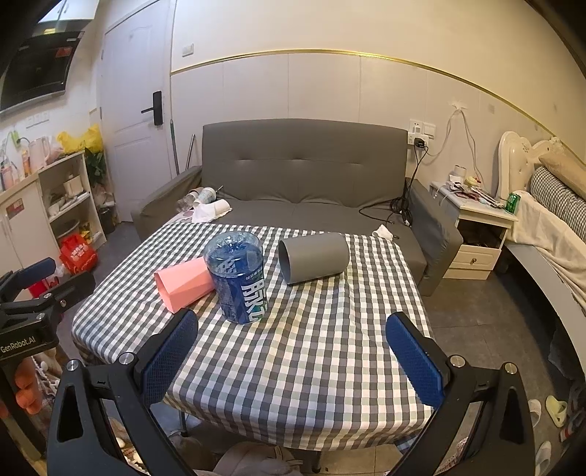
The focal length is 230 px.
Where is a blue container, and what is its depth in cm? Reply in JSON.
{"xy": [233, 255], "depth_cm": 24.5}
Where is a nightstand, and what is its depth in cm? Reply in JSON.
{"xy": [481, 238], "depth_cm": 101.9}
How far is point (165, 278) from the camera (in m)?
0.266
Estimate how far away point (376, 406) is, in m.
0.183
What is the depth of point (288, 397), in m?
0.198
